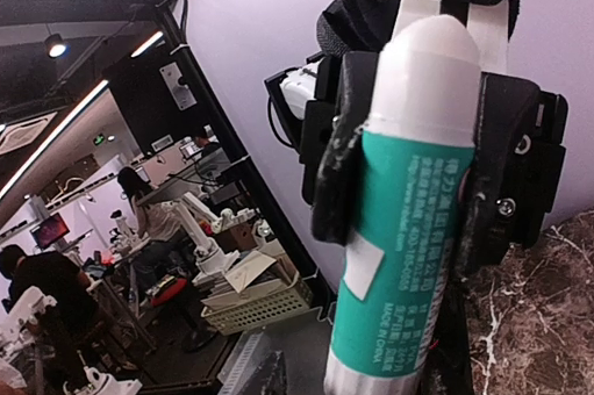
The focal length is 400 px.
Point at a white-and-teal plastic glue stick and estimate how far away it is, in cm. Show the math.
Pixel: (419, 128)
Edge pixels: (357, 209), (455, 225)
Span in the image = √((455 − 357)² + (225 − 209)²) = 99 px
True span ≈ 1.9 cm
Depth = focal length × true span ÷ span in the image = 400 × 1.9 ÷ 99 = 7.7 cm
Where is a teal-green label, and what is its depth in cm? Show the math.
Pixel: (385, 317)
Edge pixels: (347, 250), (444, 265)
Span in the image = √((444 − 347)² + (265 − 250)²) = 98 px
True span ≈ 2.0 cm
Depth = focal length × true span ÷ span in the image = 400 × 2.0 ÷ 98 = 8.2 cm
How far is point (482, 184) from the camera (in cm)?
7.3
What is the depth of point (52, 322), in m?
0.690
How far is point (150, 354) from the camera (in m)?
2.791
